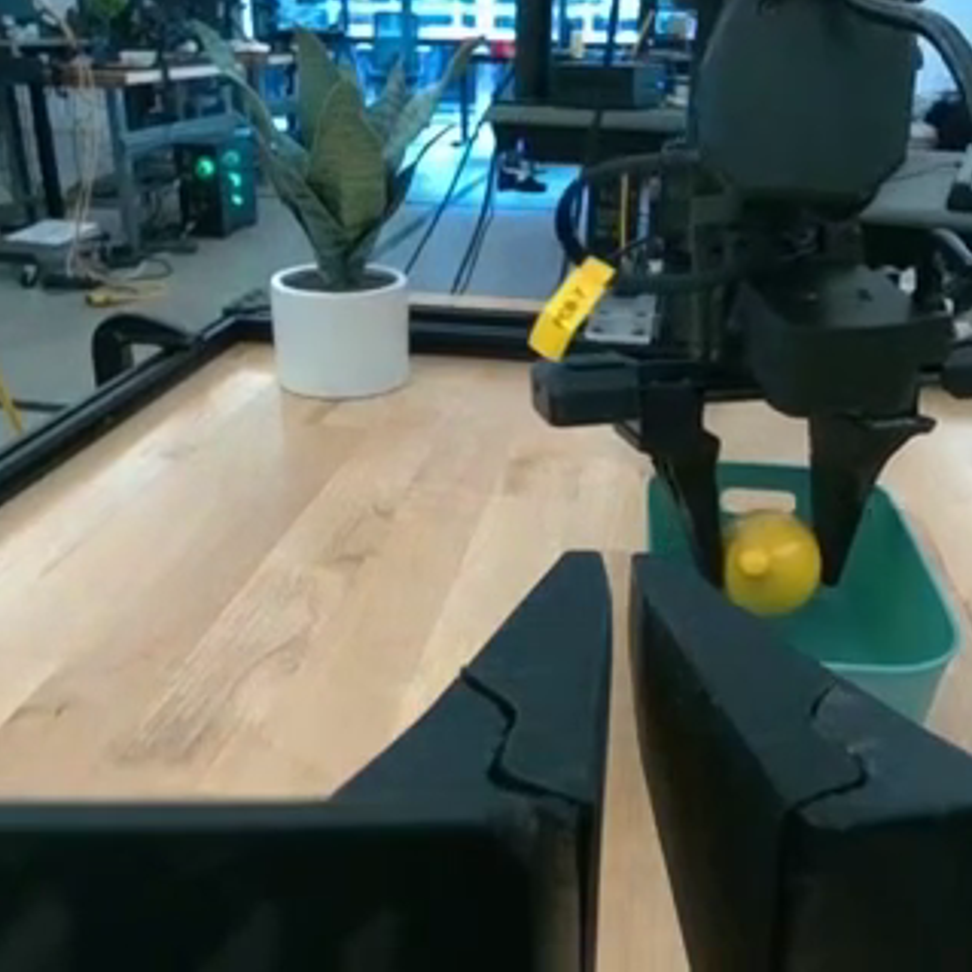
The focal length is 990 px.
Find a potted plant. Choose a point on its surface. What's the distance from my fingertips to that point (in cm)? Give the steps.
Where the fingertips would meet: pixel (626, 605), depth ≈ 11.0 cm
Potted plant: pixel (339, 175), depth ≈ 63.1 cm
Forward = object depth - fingertip depth = 63.1 - 11.0 = 52.1 cm
Right of the fingertips ≈ -13.5 cm
Down from the fingertips ≈ -18.4 cm
Total distance = sqrt(forward^2 + right^2 + down^2) = sqrt(52.1^2 + (-13.5)^2 + (-18.4)^2) = 56.9 cm
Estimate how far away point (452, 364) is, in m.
0.743
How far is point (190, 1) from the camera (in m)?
4.147
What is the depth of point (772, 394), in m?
0.322
